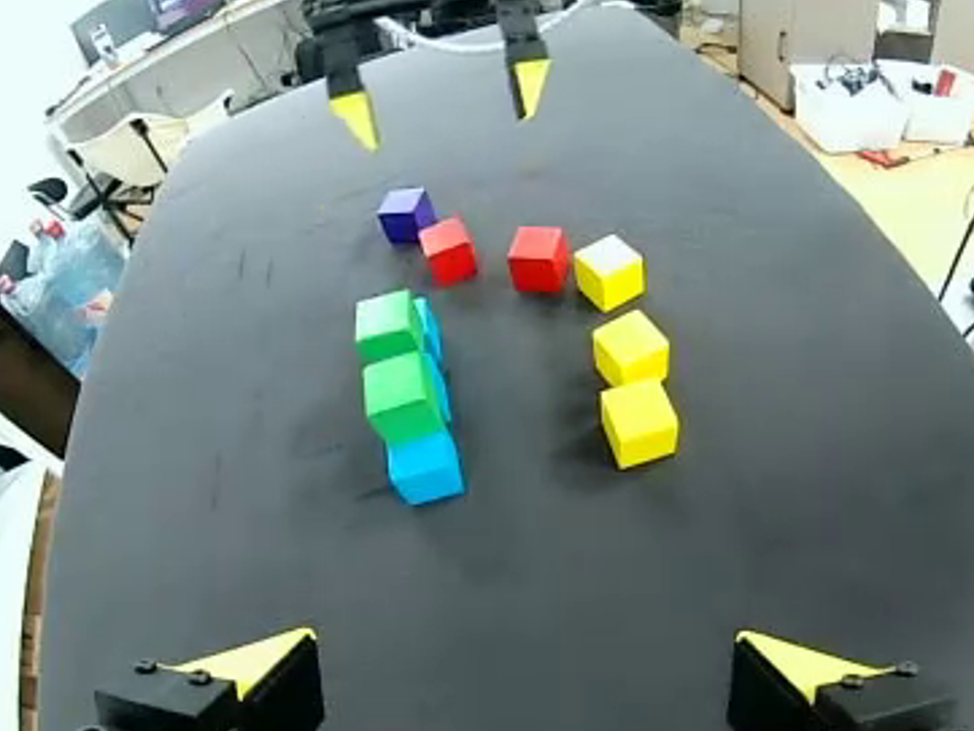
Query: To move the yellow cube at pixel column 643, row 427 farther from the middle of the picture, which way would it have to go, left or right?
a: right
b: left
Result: a
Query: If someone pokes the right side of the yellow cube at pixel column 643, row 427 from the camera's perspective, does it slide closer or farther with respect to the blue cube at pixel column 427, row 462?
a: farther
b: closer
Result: b
